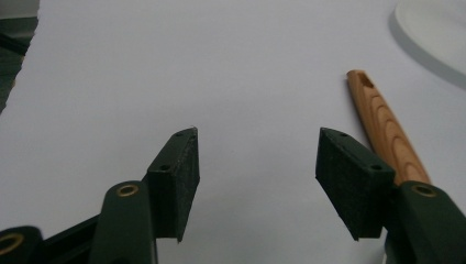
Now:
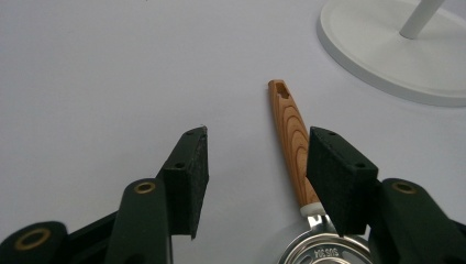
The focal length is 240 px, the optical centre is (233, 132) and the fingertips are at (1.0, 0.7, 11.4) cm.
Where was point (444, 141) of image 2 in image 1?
out of view
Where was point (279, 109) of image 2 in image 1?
[365, 98]
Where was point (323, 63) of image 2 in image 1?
[401, 59]
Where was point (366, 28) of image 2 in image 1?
[445, 28]
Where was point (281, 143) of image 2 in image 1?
[370, 132]
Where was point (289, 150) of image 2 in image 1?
[383, 138]
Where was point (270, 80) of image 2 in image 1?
[350, 71]
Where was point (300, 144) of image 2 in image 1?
[395, 134]
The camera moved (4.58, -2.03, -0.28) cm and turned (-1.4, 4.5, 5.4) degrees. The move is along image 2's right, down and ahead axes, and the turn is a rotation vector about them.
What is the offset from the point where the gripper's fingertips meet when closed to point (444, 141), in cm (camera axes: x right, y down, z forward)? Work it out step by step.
Same point in image 1: out of view, so can't triangulate
Depth ≈ 20.1 cm
Right of the camera ≈ 18.0 cm
Down from the camera ≈ 0.8 cm
From the fingertips = (right, down, depth) - fingertips = (18.0, 0.8, 20.1) - (1.0, 0.7, 11.4) = (17.0, 0.1, 8.7) cm
If I closed now, would that point be between the fingertips? no
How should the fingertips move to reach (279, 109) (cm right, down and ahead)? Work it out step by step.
Same point in image 1: (365, 98)
Lens distortion: small
Without the rotation = (365, 98) rotated by (1.4, -4.5, -5.4) degrees = (338, 82)
Disparity in x = 338 - 279 = 59 px
Pixels from centre = 338 - 233 = 105 px
Depth = (focal length * move right - pixels from centre * move ahead) / disparity = (240 * 4.58 - 105 * (-0.28)) / 59 = (1099.2 - (-29.4)) / 59 = 1128.6 / 59 = 19.1 cm
Right of the camera = (x - centre x) * depth / focal length = (279 - 233) * 19.1 / 240 = 3.7 cm
Down from the camera = (y - centre y) * depth / focal length = (109 - 132) * 19.1 / 240 = -1.8 cm
From the fingertips = (right, down, depth) - fingertips = (3.7, -1.8, 19.1) - (1.0, 0.7, 11.4) = (2.7, -2.5, 7.7) cm
If I closed now, would that point be between the fingertips? no
